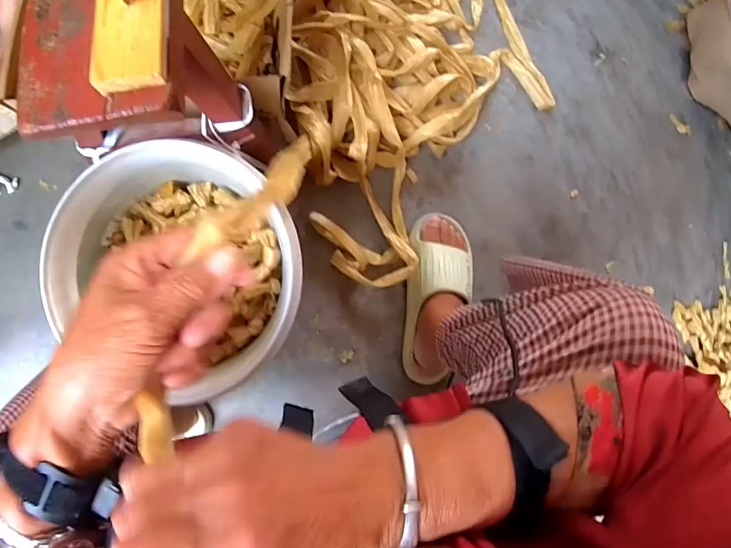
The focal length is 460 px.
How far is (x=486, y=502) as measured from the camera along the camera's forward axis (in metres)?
0.18

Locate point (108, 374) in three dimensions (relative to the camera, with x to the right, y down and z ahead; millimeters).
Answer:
(-113, 45, 178)

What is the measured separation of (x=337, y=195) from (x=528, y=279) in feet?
1.02

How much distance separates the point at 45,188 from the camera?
59.8 centimetres

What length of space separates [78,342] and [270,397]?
0.51m

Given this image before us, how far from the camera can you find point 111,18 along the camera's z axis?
0.22 meters

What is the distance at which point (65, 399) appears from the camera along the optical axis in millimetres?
170

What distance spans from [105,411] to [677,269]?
1.04 m

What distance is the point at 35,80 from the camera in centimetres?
22.9

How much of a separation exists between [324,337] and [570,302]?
410mm

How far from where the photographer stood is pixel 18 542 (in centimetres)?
16.0

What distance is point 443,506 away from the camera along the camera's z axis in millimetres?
180

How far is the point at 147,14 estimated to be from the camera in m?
0.22

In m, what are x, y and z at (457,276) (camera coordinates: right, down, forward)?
(0.134, 0.003, 0.662)

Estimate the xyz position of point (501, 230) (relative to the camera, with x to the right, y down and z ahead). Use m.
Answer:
(0.229, -0.072, 0.747)

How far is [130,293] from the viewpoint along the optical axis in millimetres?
197
